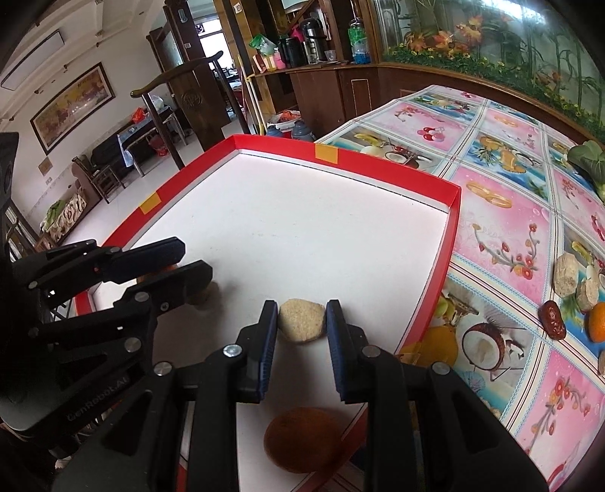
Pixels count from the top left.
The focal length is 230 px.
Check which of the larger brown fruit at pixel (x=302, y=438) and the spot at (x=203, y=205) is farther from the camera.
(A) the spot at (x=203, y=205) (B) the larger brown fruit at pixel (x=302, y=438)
A
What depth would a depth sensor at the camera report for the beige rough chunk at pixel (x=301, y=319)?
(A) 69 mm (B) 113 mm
B
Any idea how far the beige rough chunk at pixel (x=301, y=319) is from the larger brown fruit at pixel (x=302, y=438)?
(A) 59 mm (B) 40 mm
A
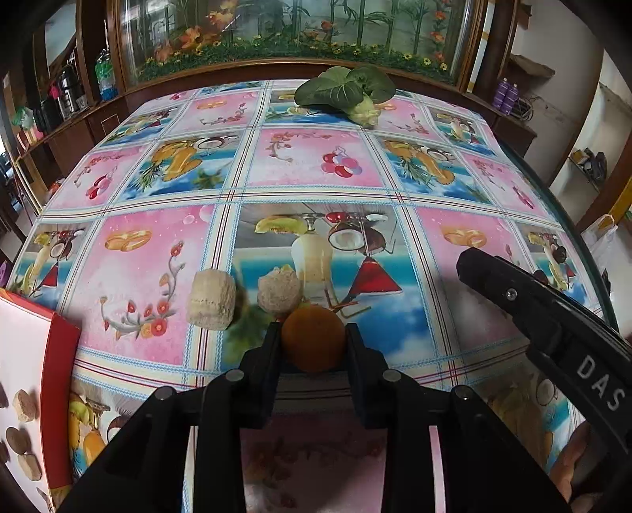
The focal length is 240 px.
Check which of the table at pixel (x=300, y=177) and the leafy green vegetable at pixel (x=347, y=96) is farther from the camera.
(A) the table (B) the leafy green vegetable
B
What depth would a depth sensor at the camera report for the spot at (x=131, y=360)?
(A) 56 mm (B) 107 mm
B
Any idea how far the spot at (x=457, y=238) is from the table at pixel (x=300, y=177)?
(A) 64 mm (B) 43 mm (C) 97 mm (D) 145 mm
D
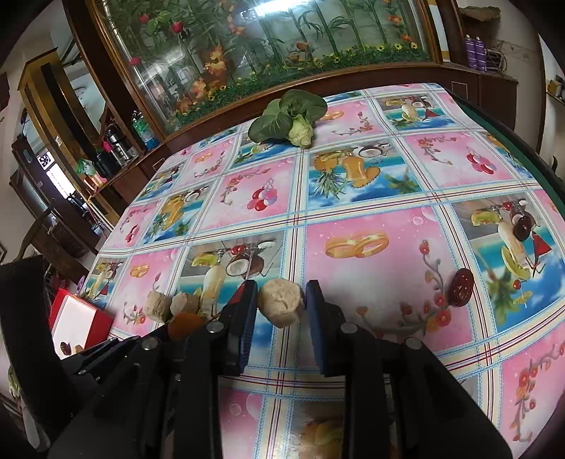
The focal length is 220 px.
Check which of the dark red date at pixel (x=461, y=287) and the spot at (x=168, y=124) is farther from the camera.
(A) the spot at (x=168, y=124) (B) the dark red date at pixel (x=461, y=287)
A
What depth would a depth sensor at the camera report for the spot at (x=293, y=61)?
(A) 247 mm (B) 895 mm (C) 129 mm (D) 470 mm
B
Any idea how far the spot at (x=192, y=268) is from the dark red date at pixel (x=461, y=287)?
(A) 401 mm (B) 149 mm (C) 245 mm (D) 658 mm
C
